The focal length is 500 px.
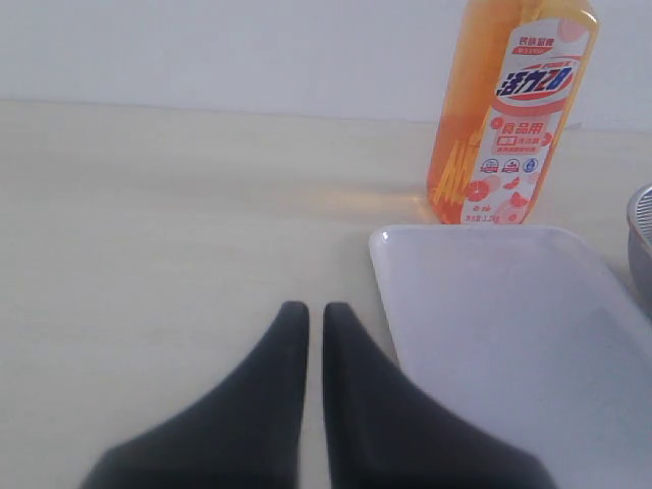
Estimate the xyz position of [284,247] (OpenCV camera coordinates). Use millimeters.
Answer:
(-34, 22, 436)

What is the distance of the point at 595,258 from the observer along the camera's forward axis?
0.44m

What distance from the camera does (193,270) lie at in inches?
15.91

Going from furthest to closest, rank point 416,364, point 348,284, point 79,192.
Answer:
point 79,192 > point 348,284 > point 416,364

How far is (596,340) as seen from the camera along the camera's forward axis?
364mm

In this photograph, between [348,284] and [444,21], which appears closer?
[348,284]

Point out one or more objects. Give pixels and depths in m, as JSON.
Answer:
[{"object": "white tray", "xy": [508, 336], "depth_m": 0.363}, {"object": "orange soap bottle", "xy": [510, 111], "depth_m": 0.406}]

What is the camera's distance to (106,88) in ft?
2.15

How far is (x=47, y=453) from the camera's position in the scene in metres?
0.28

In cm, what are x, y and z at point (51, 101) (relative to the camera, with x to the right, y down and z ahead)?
(-35.7, -15.8, 66.5)

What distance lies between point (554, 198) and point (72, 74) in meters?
0.59

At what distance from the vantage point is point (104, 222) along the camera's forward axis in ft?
1.48

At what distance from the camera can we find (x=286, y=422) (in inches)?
2.63

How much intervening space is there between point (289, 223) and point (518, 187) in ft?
0.68

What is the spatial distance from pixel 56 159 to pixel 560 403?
0.52m

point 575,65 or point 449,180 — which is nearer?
point 575,65

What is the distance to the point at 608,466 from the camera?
11.24 inches
